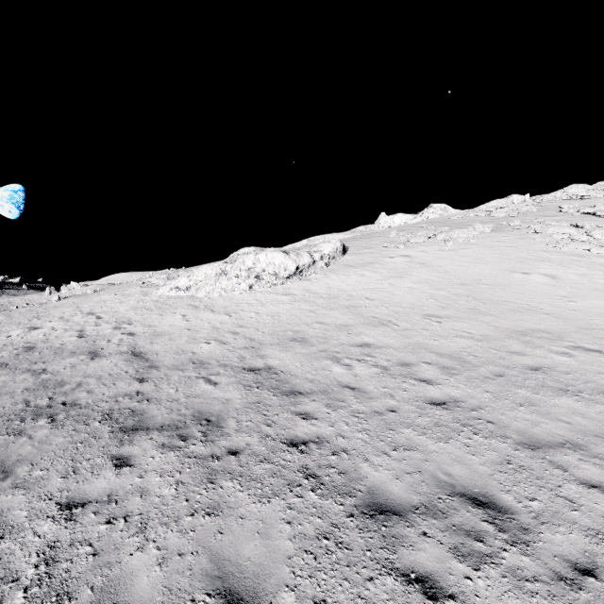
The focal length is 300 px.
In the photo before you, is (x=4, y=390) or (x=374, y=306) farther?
(x=374, y=306)

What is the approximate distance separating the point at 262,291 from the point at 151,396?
12835 mm

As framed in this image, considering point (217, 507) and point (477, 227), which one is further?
point (477, 227)

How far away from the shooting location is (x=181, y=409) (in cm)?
821

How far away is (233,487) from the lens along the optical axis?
555cm

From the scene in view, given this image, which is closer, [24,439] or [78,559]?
[78,559]

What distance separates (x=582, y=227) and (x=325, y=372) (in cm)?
2664

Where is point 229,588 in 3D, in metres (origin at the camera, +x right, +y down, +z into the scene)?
(-0.94, 3.74, 3.94)

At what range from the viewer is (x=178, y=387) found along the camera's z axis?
31.0ft

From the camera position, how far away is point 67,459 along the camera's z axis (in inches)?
249

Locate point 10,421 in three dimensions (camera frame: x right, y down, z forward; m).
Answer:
(-7.60, 3.12, 7.88)

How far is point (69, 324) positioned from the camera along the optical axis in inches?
740

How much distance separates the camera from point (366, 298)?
17.4 meters

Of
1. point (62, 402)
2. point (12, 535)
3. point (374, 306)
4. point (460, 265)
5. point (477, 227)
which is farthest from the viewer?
point (477, 227)

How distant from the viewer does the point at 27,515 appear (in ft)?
16.5

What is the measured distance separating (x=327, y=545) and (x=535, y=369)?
8945 millimetres

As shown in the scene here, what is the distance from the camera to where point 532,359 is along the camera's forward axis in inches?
407

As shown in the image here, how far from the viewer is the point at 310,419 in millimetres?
7602

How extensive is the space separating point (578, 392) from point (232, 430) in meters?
9.55

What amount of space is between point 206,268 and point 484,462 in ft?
67.1

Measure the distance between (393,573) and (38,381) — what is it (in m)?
12.1

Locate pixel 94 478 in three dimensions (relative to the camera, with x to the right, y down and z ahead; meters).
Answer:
(-3.97, 3.39, 5.79)

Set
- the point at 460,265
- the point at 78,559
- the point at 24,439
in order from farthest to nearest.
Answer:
1. the point at 460,265
2. the point at 24,439
3. the point at 78,559
